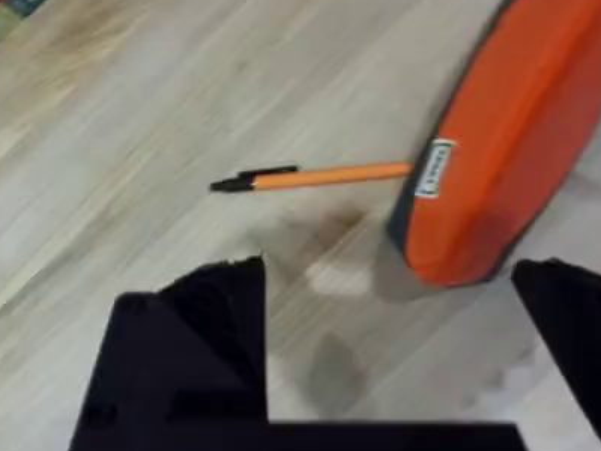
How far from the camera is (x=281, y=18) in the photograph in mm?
408

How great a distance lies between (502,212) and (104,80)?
11.95 inches

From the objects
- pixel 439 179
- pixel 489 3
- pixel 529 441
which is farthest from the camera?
pixel 489 3

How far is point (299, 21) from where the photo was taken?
406 millimetres

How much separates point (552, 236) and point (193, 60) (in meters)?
0.284

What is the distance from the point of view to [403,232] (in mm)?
372

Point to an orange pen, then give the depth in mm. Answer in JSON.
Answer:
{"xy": [316, 178], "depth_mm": 388}

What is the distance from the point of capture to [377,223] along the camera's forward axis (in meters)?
0.388

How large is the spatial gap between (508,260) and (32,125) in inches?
14.50

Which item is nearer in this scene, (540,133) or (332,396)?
(540,133)

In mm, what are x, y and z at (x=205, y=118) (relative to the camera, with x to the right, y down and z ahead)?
(-72, -80, 407)

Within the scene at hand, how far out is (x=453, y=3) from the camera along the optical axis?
396 mm

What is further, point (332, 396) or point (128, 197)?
point (128, 197)

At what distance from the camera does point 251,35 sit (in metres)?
0.409

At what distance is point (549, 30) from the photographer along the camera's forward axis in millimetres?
303

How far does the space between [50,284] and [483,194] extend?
0.313m

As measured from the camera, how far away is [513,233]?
1.129ft

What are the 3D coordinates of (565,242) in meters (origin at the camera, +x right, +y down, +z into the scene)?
(0.176, 0.012, 0.376)
